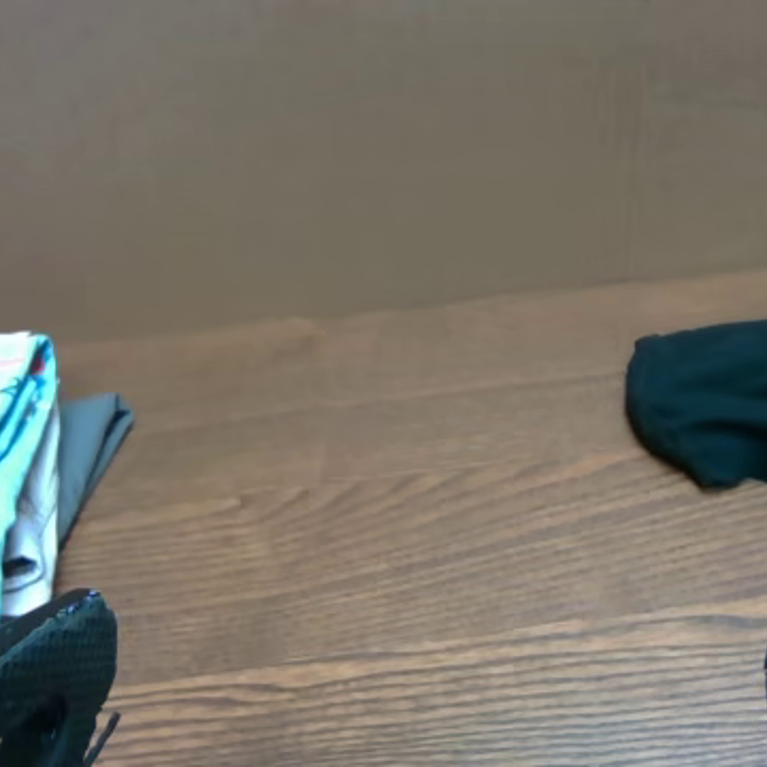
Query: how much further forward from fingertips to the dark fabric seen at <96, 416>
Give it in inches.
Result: Approximately 12.3 inches.
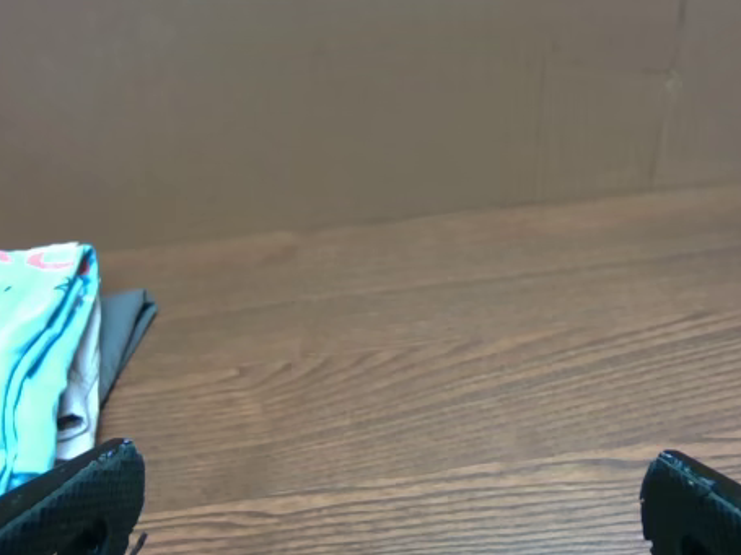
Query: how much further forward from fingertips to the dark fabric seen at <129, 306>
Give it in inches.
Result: Approximately 12.4 inches.
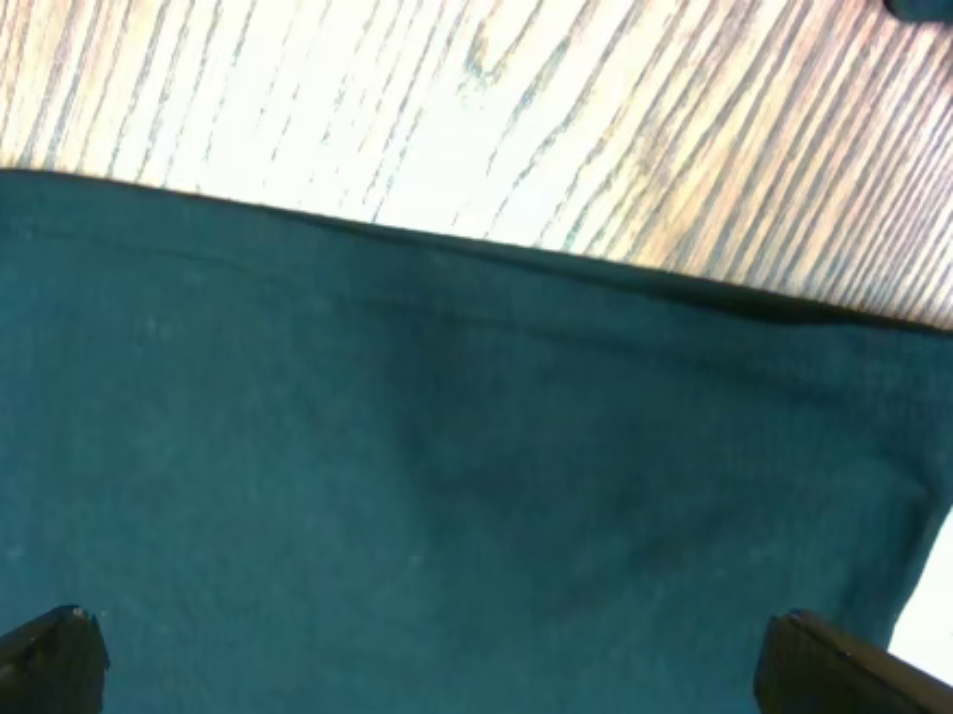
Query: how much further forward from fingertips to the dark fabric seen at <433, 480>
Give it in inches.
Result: Approximately 4.1 inches.
